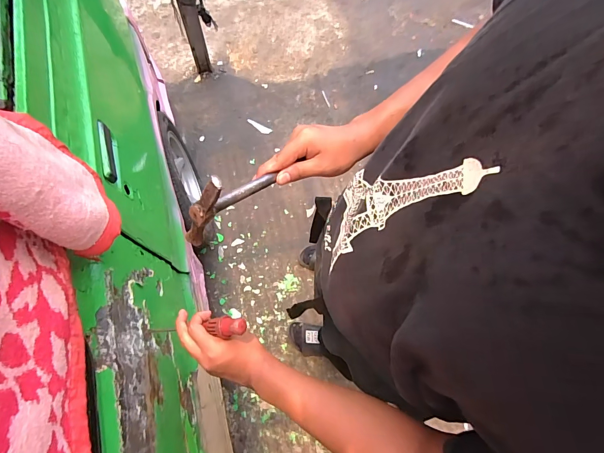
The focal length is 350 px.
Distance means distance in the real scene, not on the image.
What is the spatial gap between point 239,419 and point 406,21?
201.5cm

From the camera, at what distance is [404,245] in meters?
0.298

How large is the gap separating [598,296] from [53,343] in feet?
1.390

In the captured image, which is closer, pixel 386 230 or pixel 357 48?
pixel 386 230

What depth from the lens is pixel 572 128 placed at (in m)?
0.182

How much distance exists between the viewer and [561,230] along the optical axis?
0.590ft

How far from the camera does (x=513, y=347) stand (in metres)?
0.189

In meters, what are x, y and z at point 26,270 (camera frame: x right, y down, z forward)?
(-0.282, 0.045, 0.325)

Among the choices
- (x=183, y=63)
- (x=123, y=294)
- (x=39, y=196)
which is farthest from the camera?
(x=183, y=63)

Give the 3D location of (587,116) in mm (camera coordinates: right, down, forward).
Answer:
(132, -52, 177)

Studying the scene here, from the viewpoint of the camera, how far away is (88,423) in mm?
345

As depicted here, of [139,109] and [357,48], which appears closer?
[139,109]

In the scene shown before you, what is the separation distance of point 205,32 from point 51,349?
1882 millimetres

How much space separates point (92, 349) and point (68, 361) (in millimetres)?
65

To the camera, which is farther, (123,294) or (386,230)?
(123,294)

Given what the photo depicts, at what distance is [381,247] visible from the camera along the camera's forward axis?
32.5 cm

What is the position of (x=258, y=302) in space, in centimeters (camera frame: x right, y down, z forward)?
(-17.6, 29.6, 133.3)

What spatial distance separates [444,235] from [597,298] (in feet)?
0.302

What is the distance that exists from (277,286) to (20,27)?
1084 millimetres

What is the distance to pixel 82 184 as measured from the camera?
1.320 feet

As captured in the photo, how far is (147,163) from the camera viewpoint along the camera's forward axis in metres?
1.436

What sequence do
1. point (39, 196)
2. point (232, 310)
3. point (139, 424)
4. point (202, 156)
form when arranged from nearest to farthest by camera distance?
point (39, 196), point (139, 424), point (232, 310), point (202, 156)

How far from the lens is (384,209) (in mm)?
323
